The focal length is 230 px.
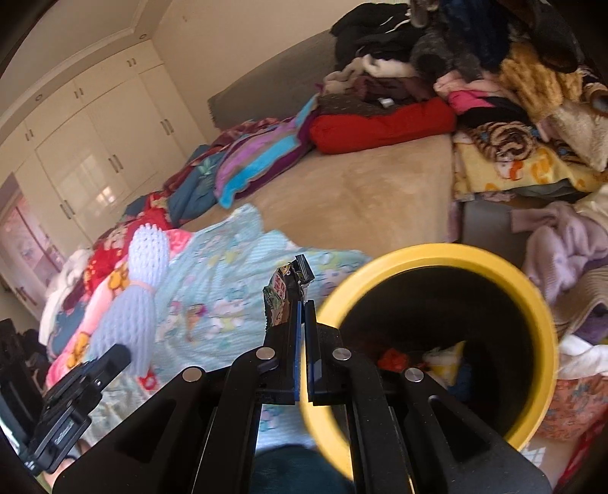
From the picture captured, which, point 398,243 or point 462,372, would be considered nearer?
point 462,372

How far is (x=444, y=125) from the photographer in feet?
1.856

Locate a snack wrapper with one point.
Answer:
(279, 300)

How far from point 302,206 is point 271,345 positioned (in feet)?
1.624

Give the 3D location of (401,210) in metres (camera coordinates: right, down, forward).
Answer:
(0.197, -0.078, 0.432)

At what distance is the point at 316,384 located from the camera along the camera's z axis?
69 mm

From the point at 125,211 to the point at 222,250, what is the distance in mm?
1549

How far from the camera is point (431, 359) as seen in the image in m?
0.321

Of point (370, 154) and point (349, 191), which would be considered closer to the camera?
point (349, 191)

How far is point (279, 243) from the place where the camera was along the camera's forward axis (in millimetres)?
440

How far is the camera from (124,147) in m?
1.960

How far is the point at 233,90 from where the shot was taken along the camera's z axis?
165.9 cm

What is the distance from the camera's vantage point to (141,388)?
0.997ft

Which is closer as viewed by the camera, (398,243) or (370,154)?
(398,243)

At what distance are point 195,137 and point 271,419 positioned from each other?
129.06 inches

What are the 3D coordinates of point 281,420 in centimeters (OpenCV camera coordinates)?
(-2.6, 20.8, 22.7)

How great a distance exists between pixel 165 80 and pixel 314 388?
3.516m

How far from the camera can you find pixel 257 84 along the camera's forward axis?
4.844 feet
